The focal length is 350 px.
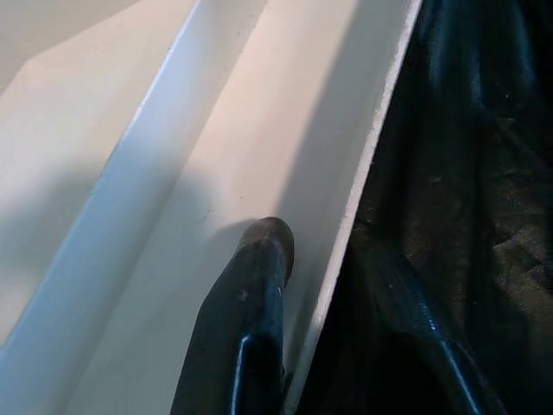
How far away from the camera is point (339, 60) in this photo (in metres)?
0.149

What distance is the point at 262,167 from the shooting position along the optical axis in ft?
0.434

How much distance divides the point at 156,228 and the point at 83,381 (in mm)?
59

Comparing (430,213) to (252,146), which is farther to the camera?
(252,146)

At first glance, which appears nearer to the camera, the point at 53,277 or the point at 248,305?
the point at 248,305

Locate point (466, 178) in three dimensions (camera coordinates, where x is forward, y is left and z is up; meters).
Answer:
(0.102, -0.054, 0.008)

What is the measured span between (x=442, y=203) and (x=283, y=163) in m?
0.057

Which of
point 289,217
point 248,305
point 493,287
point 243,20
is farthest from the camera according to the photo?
point 243,20

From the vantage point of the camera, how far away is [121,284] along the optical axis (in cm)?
12.6

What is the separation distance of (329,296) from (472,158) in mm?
62

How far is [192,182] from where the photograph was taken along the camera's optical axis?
14.1 centimetres

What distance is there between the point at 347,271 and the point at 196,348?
1.57 inches

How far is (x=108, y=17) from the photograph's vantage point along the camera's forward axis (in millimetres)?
227

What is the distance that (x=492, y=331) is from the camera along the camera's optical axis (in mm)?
86

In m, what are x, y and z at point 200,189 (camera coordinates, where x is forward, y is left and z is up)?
(0.139, 0.032, 0.007)

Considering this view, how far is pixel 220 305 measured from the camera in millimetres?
66

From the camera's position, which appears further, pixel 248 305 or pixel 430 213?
pixel 430 213

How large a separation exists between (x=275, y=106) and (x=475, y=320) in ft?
0.324

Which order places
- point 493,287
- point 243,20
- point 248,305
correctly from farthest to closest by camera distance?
point 243,20, point 493,287, point 248,305

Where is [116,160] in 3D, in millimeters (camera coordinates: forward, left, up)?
(114, 54, 15)

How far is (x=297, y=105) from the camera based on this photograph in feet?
0.443

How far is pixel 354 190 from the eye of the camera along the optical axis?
0.098 meters

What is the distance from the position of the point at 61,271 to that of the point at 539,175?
143 millimetres
